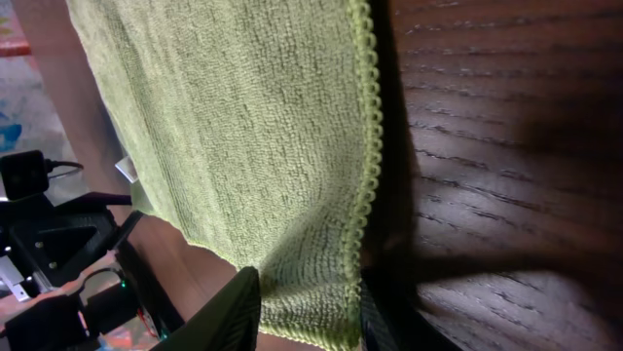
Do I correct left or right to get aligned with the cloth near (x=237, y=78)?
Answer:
left
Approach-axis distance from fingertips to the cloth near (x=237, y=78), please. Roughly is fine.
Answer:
approx. 36 mm
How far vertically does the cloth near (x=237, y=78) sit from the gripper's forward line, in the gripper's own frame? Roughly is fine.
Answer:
up 56 mm
